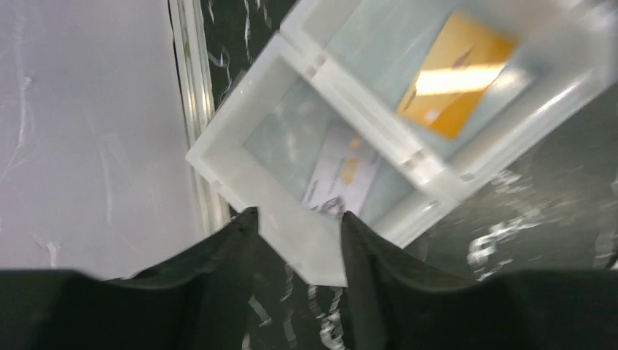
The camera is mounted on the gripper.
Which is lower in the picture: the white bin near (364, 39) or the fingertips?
the fingertips

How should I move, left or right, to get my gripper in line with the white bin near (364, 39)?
right

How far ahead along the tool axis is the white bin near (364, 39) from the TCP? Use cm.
about 16.8 cm

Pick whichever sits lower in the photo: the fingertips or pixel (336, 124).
the fingertips

